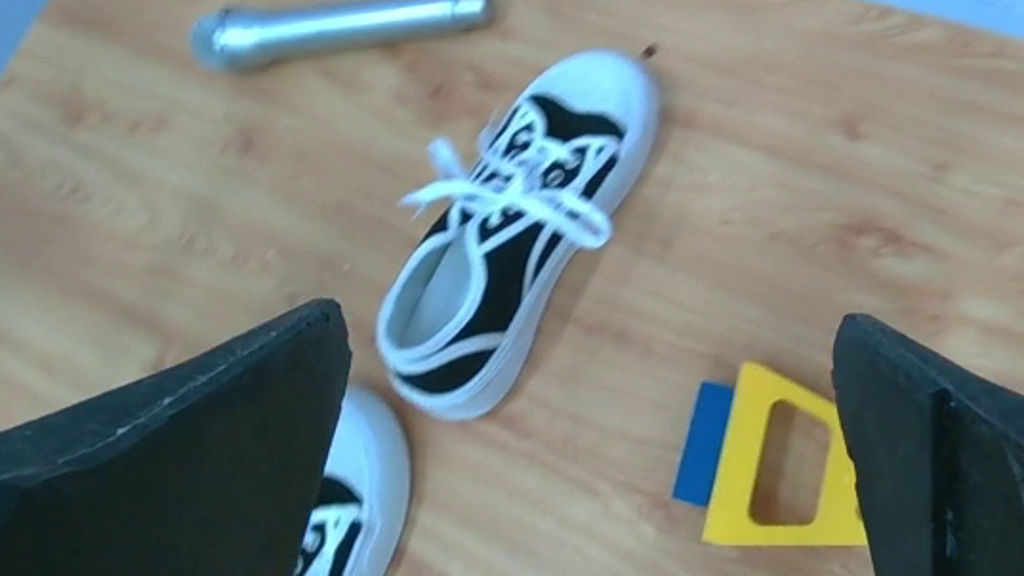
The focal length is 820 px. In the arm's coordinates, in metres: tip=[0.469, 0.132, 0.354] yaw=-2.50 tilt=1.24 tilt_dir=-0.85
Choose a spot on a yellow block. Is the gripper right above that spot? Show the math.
Yellow block: pixel (765, 388)
Going straight down, the gripper lands at: (750, 455)
Offset right in the image ≈ 0.010 m
Offset up in the image ≈ 0.035 m
Image right, in the arm's axes = (cos(yaw), sin(yaw)) = (cos(-2.50), sin(-2.50)) = (-0.801, -0.598)
Image up, in the arm's axes = (-sin(yaw), cos(yaw)) = (0.598, -0.801)
Move = offset right * image right + offset up * image up = 0.010 * (-0.801, -0.598) + 0.035 * (0.598, -0.801) = (0.013, -0.034) m
Target = tip + move = (0.469, 0.132) + (0.013, -0.034) = (0.482, 0.098) m
Length of the move = sqrt(0.013^2 + (-0.034)^2) = 0.036 m
Lined up (within 0.02 m)? 0.036 >= 0.02, so no
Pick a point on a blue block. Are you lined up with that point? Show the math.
Blue block: pixel (714, 399)
Going straight down, the gripper lands at: (750, 455)
Offset right in the image ≈ -0.018 m
Offset up in the image ≈ 0.030 m
Image right, in the arm's axes = (cos(yaw), sin(yaw)) = (cos(-2.50), sin(-2.50)) = (-0.801, -0.598)
Image up, in the arm's axes = (-sin(yaw), cos(yaw)) = (0.598, -0.801)
Move = offset right * image right + offset up * image up = -0.018 * (-0.801, -0.598) + 0.030 * (0.598, -0.801) = (0.032, -0.013) m
Target = tip + move = (0.469, 0.132) + (0.032, -0.013) = (0.501, 0.119) m
Length of the move = sqrt(0.032^2 + (-0.013)^2) = 0.035 m
Lined up (within 0.02 m)? 0.035 >= 0.02, so no
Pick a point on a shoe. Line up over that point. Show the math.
Shoe: pixel (534, 199)
Going straight down, the gripper lands at: (750, 455)
Offset right in the image ≈ -0.109 m
Offset up in the image ≈ 0.140 m
Image right, in the arm's axes = (cos(yaw), sin(yaw)) = (cos(-2.50), sin(-2.50)) = (-0.801, -0.598)
Image up, in the arm's axes = (-sin(yaw), cos(yaw)) = (0.598, -0.801)
Move = offset right * image right + offset up * image up = -0.109 * (-0.801, -0.598) + 0.140 * (0.598, -0.801) = (0.171, -0.047) m
Target = tip + move = (0.469, 0.132) + (0.171, -0.047) = (0.640, 0.085) m
Length of the move = sqrt(0.171^2 + (-0.047)^2) = 0.177 m
Lined up already (within 0.02 m)? 0.177 >= 0.02, so no
